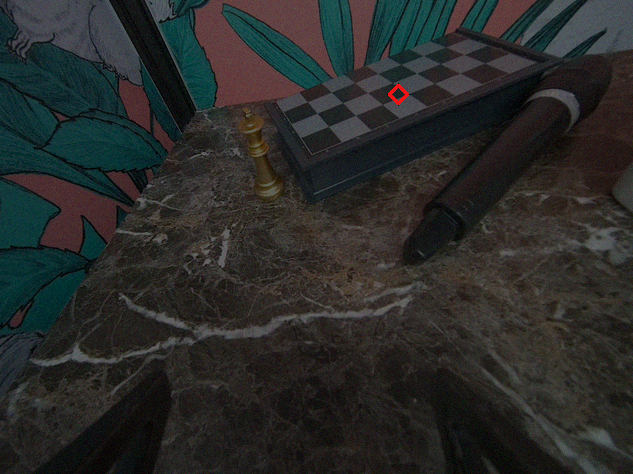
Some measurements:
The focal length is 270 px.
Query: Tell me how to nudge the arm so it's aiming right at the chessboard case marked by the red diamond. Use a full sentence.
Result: Lining the jaws up with the chessboard case marked by the red diamond requires a translation of 9.6 cm right and 8.2 cm up.
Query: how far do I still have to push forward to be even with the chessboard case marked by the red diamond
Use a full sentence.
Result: The gripper's remaining advance to be level with the chessboard case marked by the red diamond is 22.2 cm.
